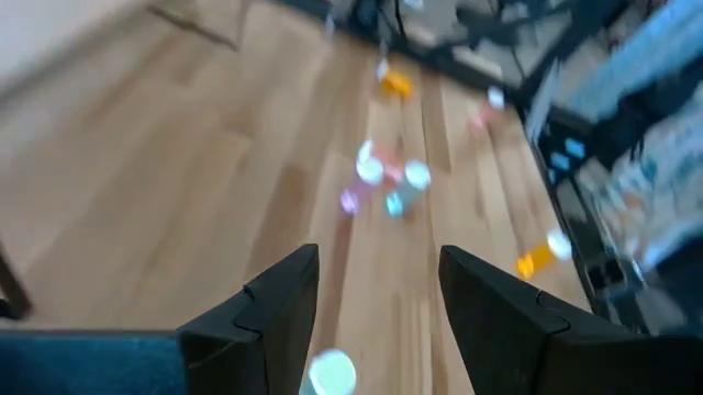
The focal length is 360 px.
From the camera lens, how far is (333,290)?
0.32 metres

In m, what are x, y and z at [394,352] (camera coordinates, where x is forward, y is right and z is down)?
(0.303, 0.035, 0.130)

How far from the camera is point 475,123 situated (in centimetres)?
62.9

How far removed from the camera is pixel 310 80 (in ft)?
1.69

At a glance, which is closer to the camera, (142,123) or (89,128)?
(89,128)

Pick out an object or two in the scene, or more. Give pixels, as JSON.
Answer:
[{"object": "white cap", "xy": [333, 372]}]

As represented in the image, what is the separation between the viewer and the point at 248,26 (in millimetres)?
545

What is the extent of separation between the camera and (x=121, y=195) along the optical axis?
0.29 metres

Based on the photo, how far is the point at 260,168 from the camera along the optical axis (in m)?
0.37

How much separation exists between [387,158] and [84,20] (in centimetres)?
39.5

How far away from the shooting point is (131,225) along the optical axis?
0.928 feet

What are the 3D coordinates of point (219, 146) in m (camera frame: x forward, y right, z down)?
(0.369, -0.140, -0.056)

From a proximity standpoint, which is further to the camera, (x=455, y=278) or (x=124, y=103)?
(x=124, y=103)

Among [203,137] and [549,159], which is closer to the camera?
[203,137]

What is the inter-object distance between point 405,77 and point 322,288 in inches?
17.92

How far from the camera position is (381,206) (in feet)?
1.33

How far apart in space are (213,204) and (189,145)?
0.250ft

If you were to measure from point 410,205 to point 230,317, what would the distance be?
0.38m
